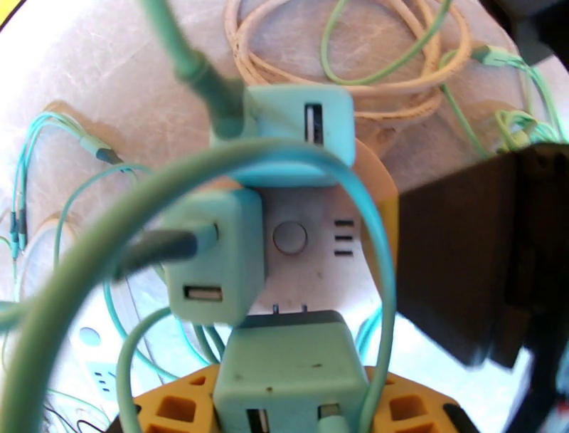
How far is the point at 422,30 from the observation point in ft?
0.431

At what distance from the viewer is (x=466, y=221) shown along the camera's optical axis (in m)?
0.063

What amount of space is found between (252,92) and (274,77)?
77 millimetres

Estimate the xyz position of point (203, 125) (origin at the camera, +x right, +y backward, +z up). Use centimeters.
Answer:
(-4.5, -15.0, 5.5)

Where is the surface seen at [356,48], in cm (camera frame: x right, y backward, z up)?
(3.8, -13.8, 9.8)

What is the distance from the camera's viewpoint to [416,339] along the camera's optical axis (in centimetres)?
15.6

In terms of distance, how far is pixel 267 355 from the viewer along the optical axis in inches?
3.04

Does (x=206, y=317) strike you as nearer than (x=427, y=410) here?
No

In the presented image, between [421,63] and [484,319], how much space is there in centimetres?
14.1

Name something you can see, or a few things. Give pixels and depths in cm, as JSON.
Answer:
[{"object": "round beige socket", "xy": [312, 235], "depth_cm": 12.2}]

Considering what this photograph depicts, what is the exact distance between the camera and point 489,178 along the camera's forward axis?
0.182ft

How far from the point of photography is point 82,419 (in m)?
0.193

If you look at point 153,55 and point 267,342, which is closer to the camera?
point 267,342

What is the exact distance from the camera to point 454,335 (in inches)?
2.70

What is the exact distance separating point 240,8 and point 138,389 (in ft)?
0.831

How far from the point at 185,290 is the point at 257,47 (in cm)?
13.2

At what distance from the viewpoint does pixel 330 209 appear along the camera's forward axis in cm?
12.1

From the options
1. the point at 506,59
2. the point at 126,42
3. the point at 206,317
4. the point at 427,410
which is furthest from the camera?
the point at 126,42
